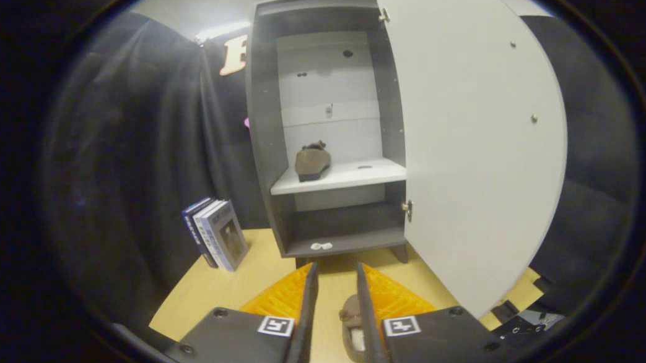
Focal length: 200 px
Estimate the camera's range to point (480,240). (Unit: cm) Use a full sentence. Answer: From where the picture was taken, point (480,240) is about 22.5 cm away.
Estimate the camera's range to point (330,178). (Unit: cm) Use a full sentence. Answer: From where the picture was taken, point (330,178) is about 48.7 cm away.
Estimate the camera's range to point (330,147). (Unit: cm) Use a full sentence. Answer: From where the picture was taken, point (330,147) is about 69.2 cm away.
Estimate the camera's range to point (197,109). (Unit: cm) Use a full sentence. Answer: From where the picture was taken, point (197,109) is about 82.9 cm away.
